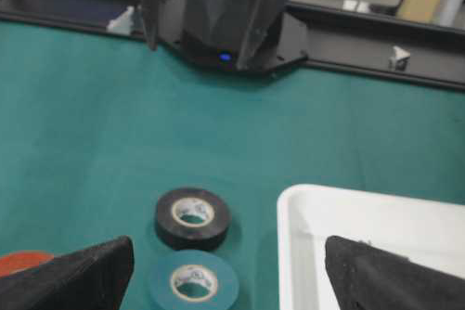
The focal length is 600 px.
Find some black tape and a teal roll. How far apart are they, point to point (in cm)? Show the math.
Black tape: pixel (192, 215), depth ~ 52.5 cm
Teal roll: pixel (194, 285), depth ~ 48.2 cm
Difference in the image plane ~ 5.7 cm
Depth difference = 52.5 - 48.2 = 4.3 cm
Total distance = sqrt(difference in the image plane**2 + depth difference**2) = sqrt(5.7**2 + 4.3**2) = 7.1 cm
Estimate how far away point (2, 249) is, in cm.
47.6
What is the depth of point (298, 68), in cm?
76.8
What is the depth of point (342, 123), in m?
0.689
